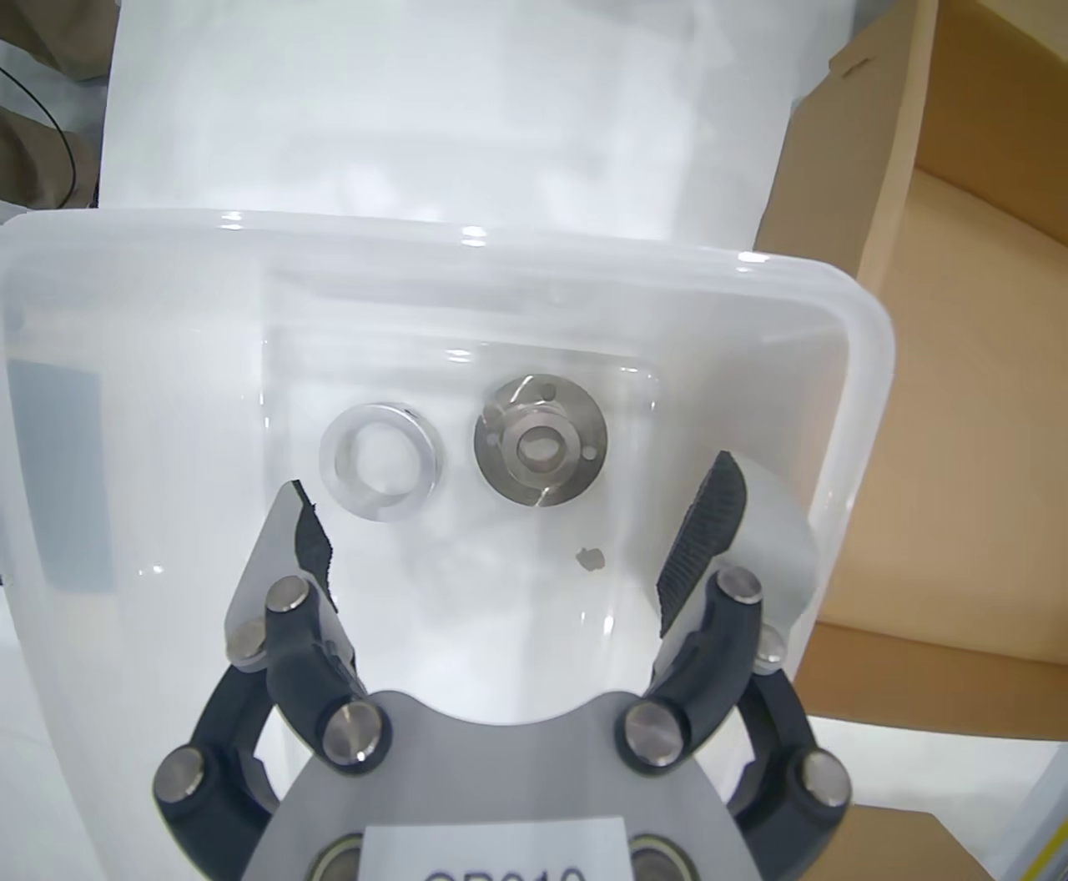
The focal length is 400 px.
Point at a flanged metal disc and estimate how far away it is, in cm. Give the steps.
Position in the image: (539, 430)
Edges: (474, 440), (607, 440)
Size in pixels = 607 − 474 = 133 px
Real size ≈ 6.1 cm
Depth = focal length × real size ÷ size in pixels = 400 × 6.1 ÷ 133 = 18.3 cm
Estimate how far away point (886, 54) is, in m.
0.09
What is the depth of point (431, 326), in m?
0.17
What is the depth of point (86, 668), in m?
0.21
